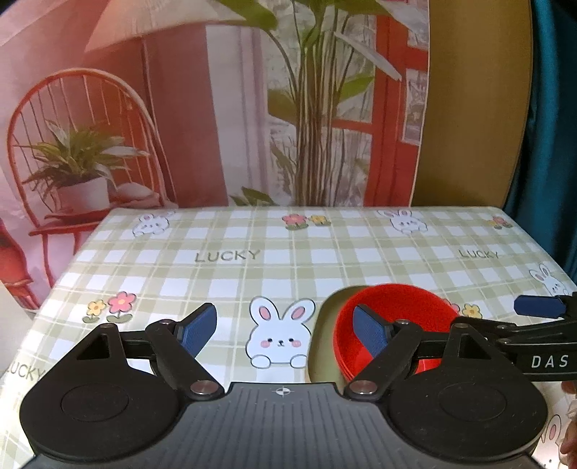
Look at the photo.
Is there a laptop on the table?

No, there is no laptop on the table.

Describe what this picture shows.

A red bowl-like object tipped on its side rests by an olive-coloured rounded item on a checked, rabbit-printed surface, with black gripper parts in front and a scene of plants and a red chair behind.

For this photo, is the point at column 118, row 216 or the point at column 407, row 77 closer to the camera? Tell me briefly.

The closer one is the point at column 407, row 77.

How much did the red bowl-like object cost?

The photo doesn't show its price, so I can't tell.

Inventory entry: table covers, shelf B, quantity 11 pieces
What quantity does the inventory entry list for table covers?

11 pieces

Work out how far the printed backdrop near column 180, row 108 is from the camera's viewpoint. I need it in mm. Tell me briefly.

That's 383 mm.

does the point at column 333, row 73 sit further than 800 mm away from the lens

Nope

